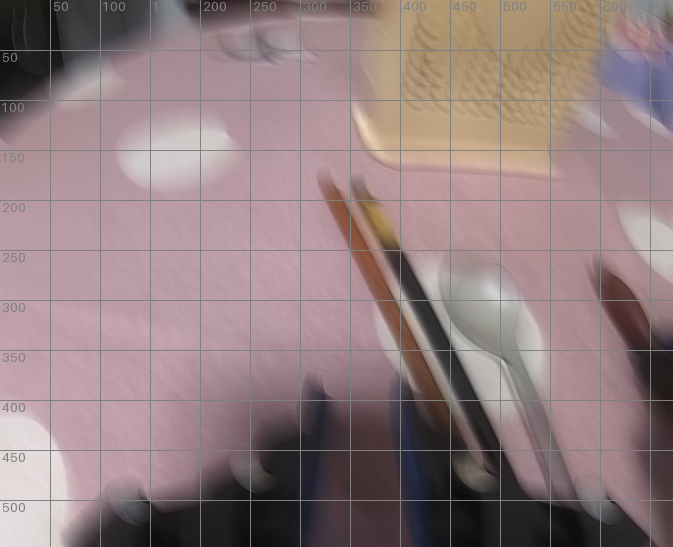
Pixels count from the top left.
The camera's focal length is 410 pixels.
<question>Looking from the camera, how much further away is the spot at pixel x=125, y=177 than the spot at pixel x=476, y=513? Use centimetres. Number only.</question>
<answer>14.1</answer>
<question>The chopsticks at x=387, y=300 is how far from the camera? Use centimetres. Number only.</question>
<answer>15.8</answer>
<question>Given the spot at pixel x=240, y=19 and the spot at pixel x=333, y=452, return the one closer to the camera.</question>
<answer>spot at pixel x=333, y=452</answer>
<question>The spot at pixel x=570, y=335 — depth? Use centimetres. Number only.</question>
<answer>15.7</answer>
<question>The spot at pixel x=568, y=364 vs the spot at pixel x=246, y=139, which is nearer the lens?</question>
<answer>spot at pixel x=568, y=364</answer>
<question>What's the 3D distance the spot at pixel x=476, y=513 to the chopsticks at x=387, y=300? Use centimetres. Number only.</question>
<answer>10.0</answer>
